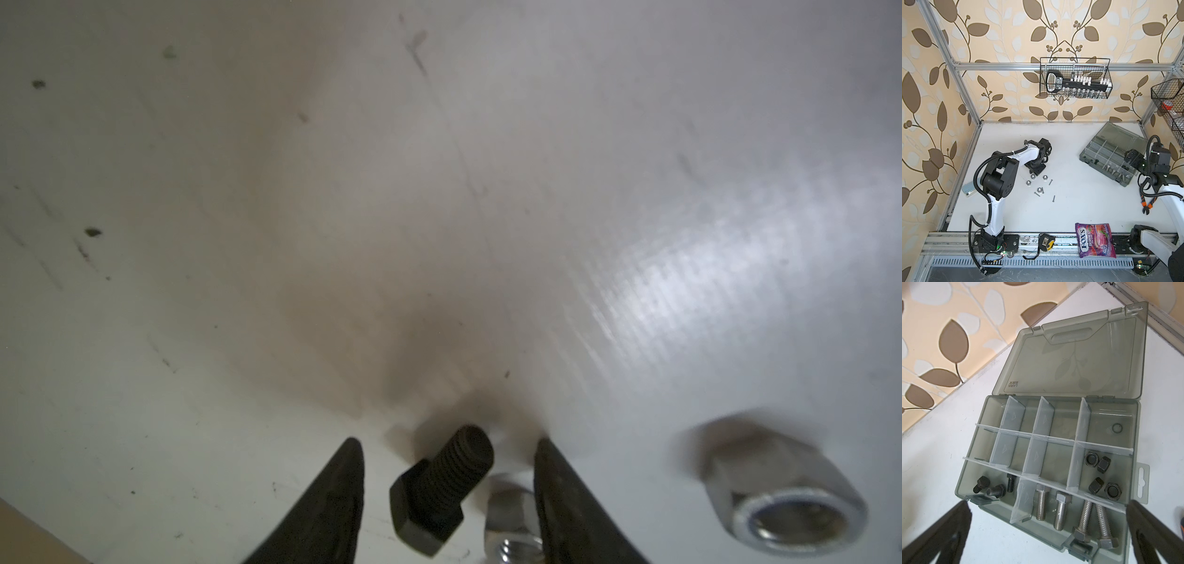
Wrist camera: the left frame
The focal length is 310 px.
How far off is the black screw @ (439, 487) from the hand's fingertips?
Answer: From the end effector fingertips to the black screw @ (439, 487) it is 0.6cm.
